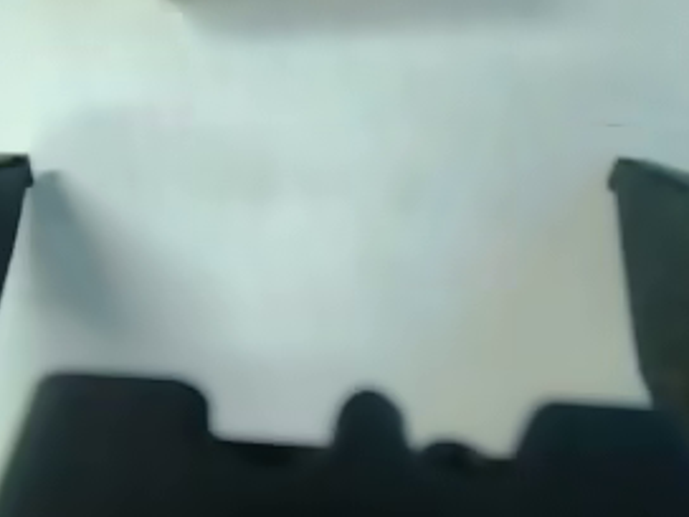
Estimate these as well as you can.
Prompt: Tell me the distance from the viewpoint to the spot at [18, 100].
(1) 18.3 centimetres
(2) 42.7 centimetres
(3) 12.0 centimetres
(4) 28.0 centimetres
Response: (3)

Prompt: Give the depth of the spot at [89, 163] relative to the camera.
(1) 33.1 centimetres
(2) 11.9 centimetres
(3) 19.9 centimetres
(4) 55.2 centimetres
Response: (2)

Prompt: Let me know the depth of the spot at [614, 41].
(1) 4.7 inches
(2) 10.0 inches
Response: (1)

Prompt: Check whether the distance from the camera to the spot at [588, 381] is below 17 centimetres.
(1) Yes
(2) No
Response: (1)

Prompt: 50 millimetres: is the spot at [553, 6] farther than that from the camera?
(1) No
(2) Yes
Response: (2)

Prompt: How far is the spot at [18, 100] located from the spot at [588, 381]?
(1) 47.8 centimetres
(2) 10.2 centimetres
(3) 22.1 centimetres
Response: (2)

